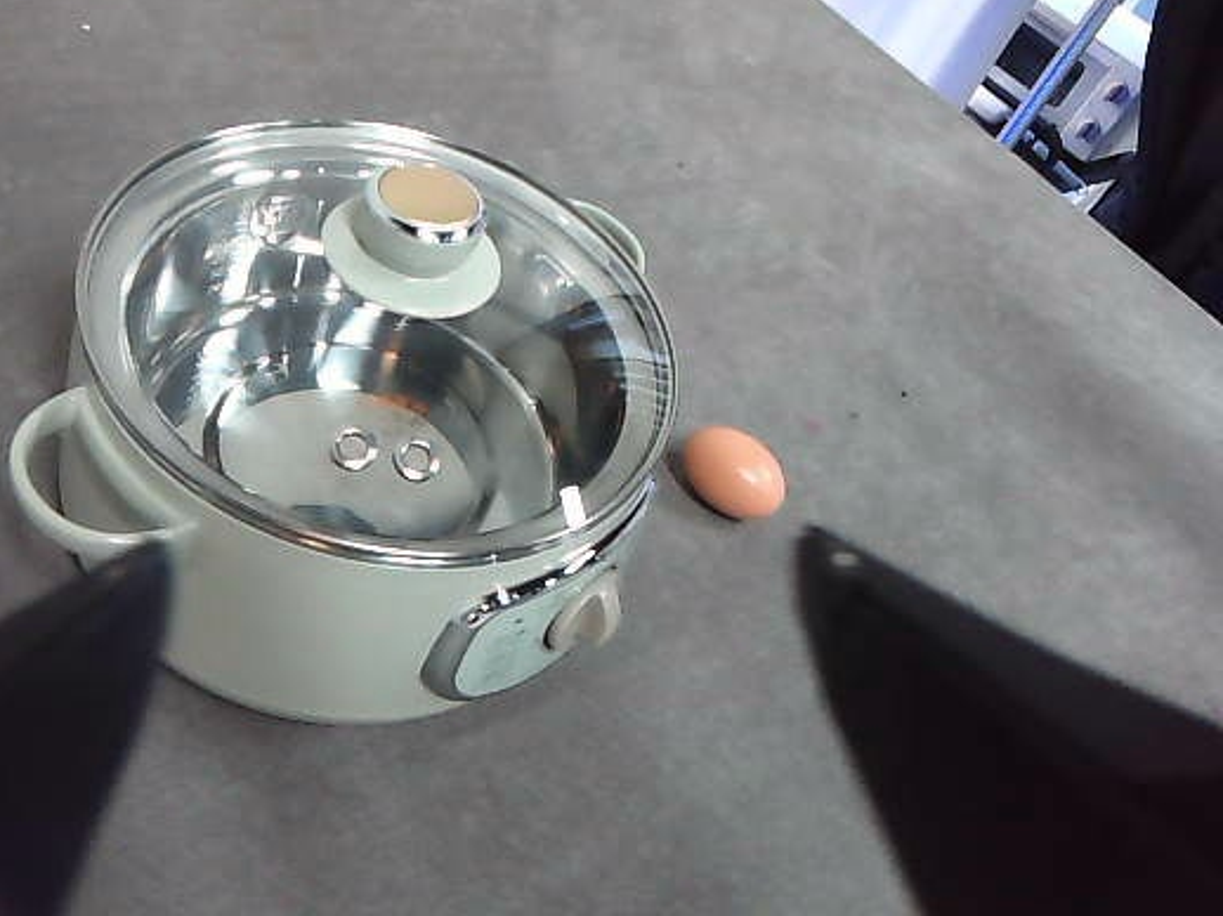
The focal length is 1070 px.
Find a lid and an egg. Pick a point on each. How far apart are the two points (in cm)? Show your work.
Lid: at (381, 348), depth ≈ 55.6 cm
Egg: at (733, 468), depth ≈ 57.3 cm
Offset across the image ≈ 19.7 cm
Depth offset = 57.3 − 55.6 = 1.7 cm
Straight-line distance = √(offset across the image² + depth offset²) = √(19.7² + 1.7²) = 19.8 cm
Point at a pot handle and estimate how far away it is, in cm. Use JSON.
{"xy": [55, 419], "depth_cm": 37.1}
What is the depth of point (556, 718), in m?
0.476
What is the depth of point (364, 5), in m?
0.872
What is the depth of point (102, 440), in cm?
36.8
